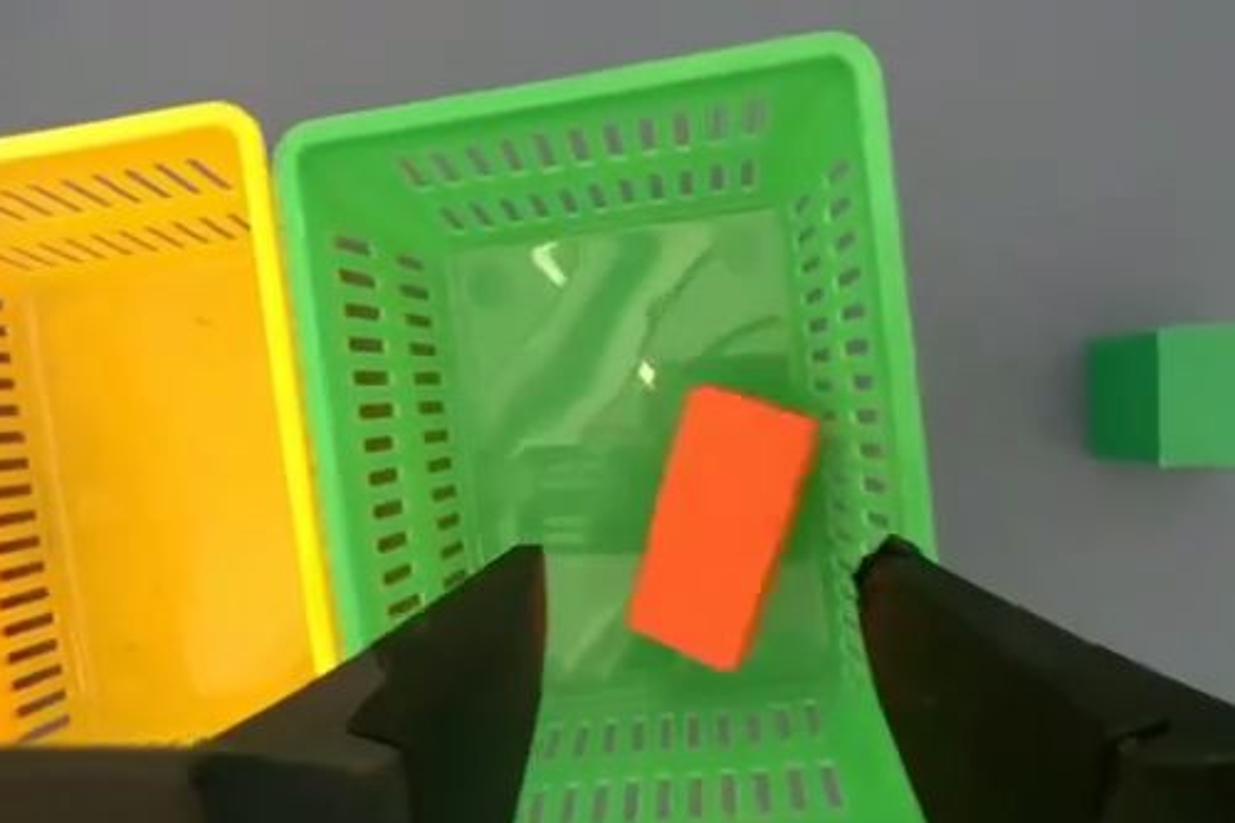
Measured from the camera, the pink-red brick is 7.4in away.
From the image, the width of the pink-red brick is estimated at 1.2in.
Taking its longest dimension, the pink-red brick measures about 2.5in.
